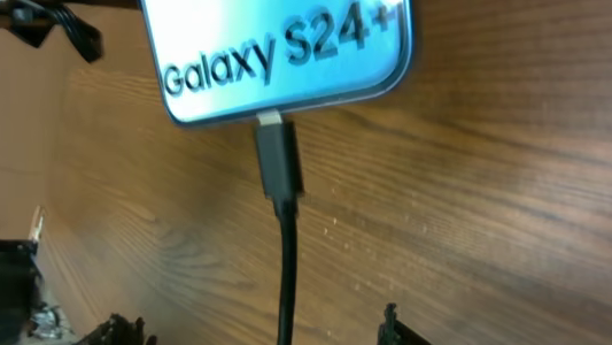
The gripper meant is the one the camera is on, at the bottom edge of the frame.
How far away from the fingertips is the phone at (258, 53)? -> 2.7 in
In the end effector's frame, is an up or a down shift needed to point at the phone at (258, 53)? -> up
